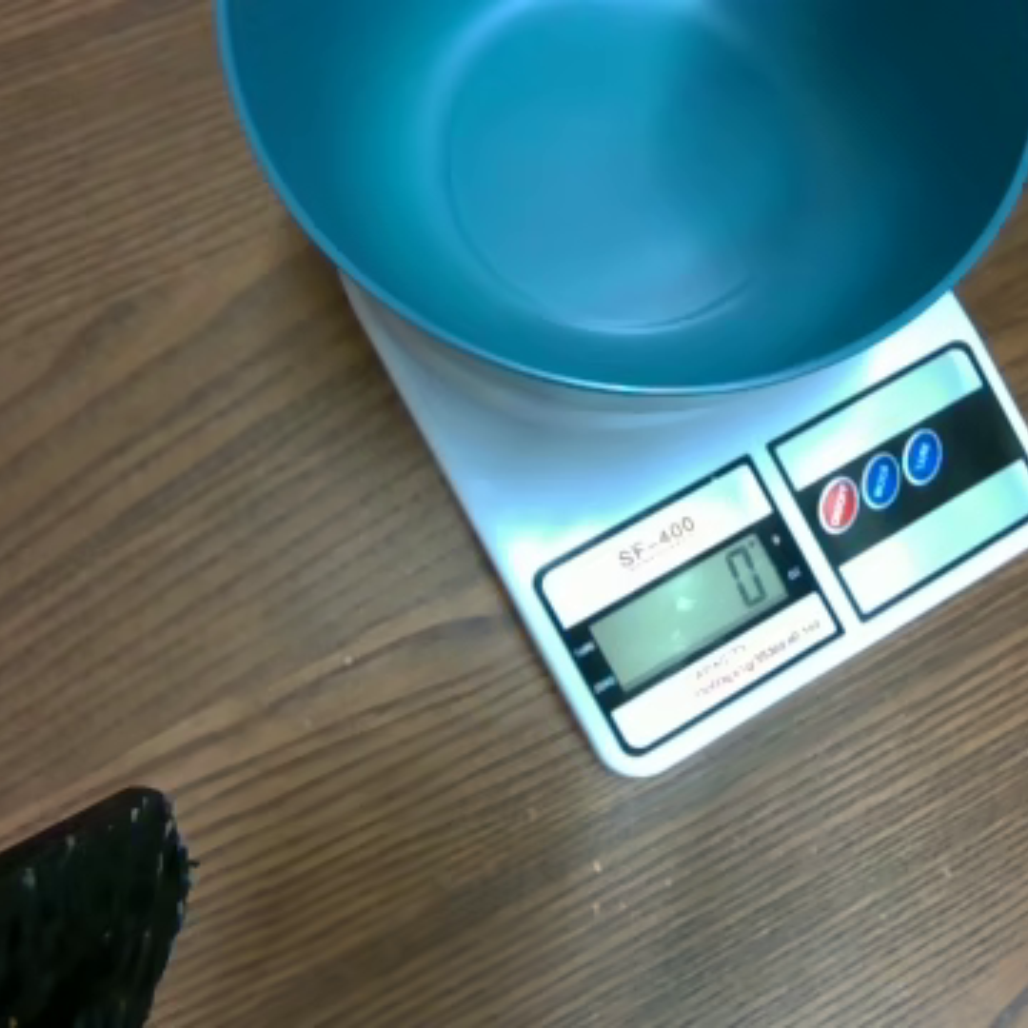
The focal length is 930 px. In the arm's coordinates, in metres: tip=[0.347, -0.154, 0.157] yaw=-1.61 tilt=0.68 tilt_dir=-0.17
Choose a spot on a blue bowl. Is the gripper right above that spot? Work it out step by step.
Blue bowl: pixel (655, 195)
Spot straight below the gripper: (573, 764)
Offset right in the picture ≈ 0.016 m
Offset up in the picture ≈ 0.146 m
Picture right, in the arm's axes = (cos(yaw), sin(yaw)) = (cos(-1.61), sin(-1.61)) = (-0.039, -0.999)
Picture up, in the arm's axes = (-sin(yaw), cos(yaw)) = (0.999, -0.039)
Move = offset right · picture right + offset up · picture up = 0.016 · (-0.039, -0.999) + 0.146 · (0.999, -0.039) = (0.145, -0.022) m
Goal = tip + move = (0.347, -0.154) + (0.145, -0.022) = (0.492, -0.176) m
Length of the move = √(0.145² + (-0.022)²) = 0.147 m
Lined up (within 0.02 m)? 0.147 ≥ 0.02, so no
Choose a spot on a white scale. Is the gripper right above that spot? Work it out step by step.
White scale: pixel (721, 532)
Spot straight below the gripper: (573, 764)
Offset right in the picture ≈ 0.037 m
Offset up in the picture ≈ 0.060 m
Picture right, in the arm's axes = (cos(yaw), sin(yaw)) = (cos(-1.61), sin(-1.61)) = (-0.039, -0.999)
Picture up, in the arm's axes = (-sin(yaw), cos(yaw)) = (0.999, -0.039)
Move = offset right · picture right + offset up · picture up = 0.037 · (-0.039, -0.999) + 0.060 · (0.999, -0.039) = (0.058, -0.039) m
Goal = tip + move = (0.347, -0.154) + (0.058, -0.039) = (0.405, -0.193) m
Length of the move = √(0.058² + (-0.039)²) = 0.070 m
Lined up (within 0.02 m)? 0.070 ≥ 0.02, so no
